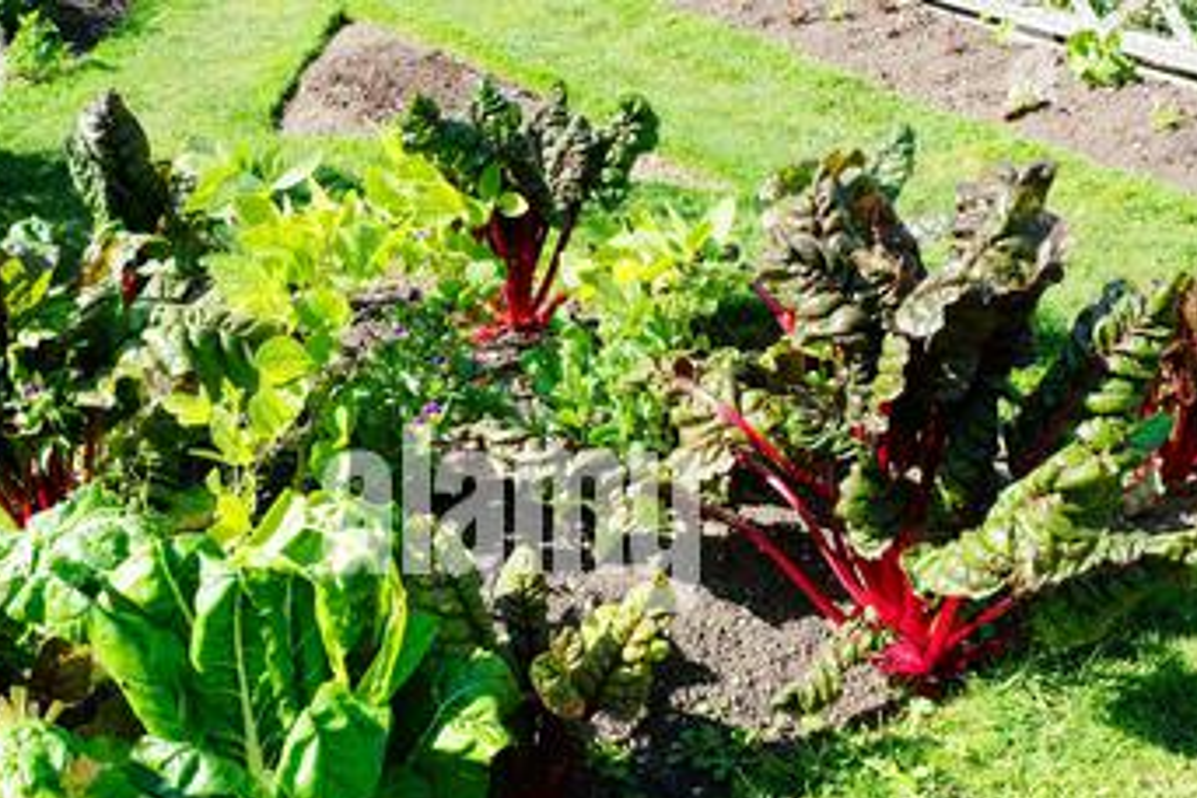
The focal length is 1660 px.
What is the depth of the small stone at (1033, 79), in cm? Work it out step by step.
Endpoints: (1036, 45), (1026, 115)
True span ≈ 30.7 cm
Span in pixels = √((1036 − 1026)² + (115 − 45)²) = 71 px
Distance = focal length × true span ÷ span in pixels = 1660 × 30.7 ÷ 71 = 717.8 cm
